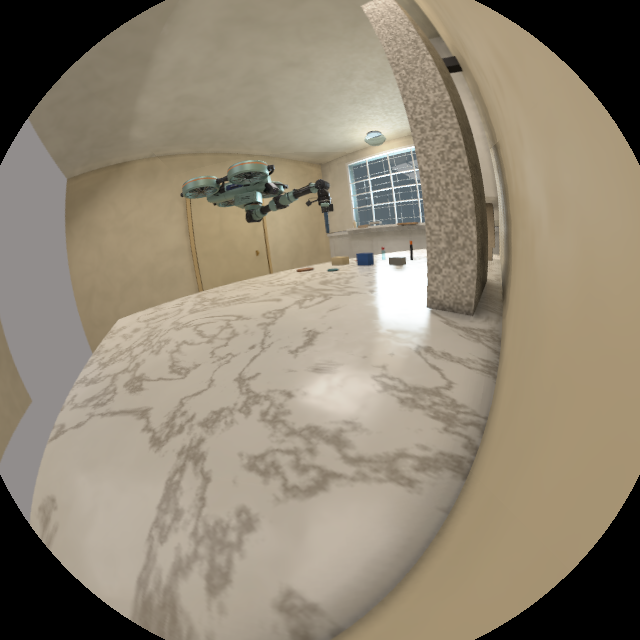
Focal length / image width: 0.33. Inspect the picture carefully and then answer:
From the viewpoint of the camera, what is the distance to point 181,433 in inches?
5.83

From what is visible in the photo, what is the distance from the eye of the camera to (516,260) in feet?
0.456

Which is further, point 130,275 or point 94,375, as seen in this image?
point 130,275

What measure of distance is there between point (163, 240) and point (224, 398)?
133.19 inches

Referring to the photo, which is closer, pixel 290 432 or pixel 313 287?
pixel 290 432

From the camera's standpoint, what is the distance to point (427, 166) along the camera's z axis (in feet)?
0.945

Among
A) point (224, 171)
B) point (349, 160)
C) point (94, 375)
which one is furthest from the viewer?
point (349, 160)

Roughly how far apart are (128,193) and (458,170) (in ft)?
12.287

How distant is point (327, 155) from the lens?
11.544 ft

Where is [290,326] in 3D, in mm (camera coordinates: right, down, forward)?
(-53, 12, 380)

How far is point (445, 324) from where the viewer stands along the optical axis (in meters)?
0.311

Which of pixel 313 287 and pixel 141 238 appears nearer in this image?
pixel 313 287

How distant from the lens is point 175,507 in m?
0.080

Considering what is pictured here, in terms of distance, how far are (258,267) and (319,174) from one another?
266.6cm

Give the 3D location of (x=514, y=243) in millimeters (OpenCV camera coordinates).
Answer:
(213, -84, 155)

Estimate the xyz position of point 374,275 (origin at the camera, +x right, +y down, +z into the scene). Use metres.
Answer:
(0.214, -0.175, 0.812)

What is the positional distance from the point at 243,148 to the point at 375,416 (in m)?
4.139

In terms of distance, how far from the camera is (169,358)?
0.296 meters

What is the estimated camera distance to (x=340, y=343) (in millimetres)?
296

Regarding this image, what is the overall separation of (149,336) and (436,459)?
0.592 meters

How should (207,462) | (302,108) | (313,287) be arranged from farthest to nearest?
(302,108) > (313,287) > (207,462)

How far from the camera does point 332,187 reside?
408.5cm

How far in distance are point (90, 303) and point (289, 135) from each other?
12.975ft
